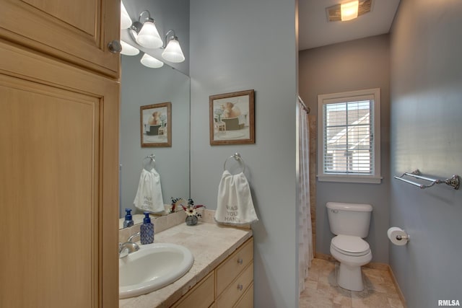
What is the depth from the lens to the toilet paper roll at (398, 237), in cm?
180.8
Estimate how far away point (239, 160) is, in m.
1.71
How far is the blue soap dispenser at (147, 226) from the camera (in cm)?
135.4
